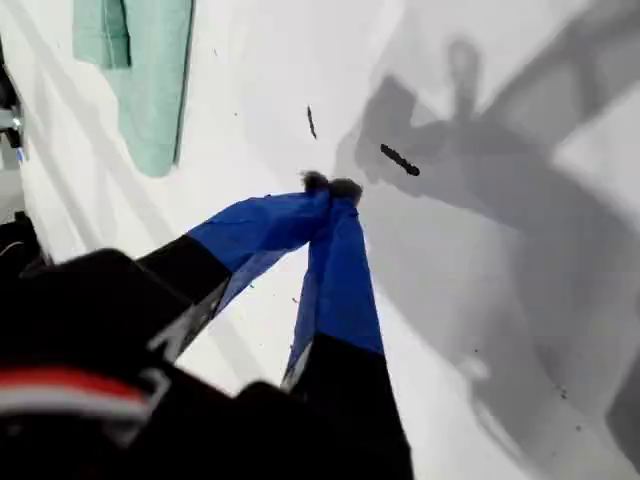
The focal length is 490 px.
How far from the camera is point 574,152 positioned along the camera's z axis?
0.412 feet

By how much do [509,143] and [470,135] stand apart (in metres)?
0.012

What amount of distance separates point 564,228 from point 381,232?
68 millimetres

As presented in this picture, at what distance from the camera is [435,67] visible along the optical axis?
0.149 m

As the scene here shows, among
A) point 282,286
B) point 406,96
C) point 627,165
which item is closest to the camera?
point 627,165

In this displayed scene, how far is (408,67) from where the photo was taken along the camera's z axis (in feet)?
0.512

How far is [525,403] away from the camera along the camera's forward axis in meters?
0.160

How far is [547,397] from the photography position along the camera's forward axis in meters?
0.153

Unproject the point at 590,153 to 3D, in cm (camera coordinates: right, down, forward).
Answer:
(6.8, -2.2, 12.3)

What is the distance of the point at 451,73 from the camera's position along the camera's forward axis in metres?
0.145

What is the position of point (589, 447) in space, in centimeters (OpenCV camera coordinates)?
(8.1, 6.2, 14.7)

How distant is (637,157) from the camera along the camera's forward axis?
0.116 m

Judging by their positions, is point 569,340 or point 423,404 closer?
point 569,340

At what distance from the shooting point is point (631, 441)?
0.137 m

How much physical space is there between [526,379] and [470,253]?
4.3 centimetres

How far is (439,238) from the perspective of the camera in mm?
166

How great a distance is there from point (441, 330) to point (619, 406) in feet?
0.190

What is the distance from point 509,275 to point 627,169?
0.148 ft

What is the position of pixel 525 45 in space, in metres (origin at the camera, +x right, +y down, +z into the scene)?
(0.053, -0.050, 0.127)

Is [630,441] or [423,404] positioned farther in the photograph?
[423,404]

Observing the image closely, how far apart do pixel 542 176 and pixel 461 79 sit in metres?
0.037

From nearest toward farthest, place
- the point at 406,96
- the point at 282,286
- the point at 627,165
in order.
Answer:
1. the point at 627,165
2. the point at 406,96
3. the point at 282,286

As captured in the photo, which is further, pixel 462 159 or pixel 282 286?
pixel 282 286
